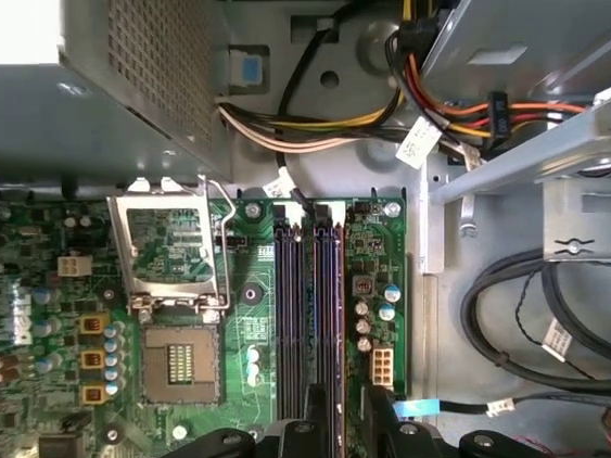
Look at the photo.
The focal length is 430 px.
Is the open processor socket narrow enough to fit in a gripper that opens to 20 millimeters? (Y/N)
N.
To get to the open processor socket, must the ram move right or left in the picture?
Left.
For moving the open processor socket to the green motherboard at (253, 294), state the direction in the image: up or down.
Up.
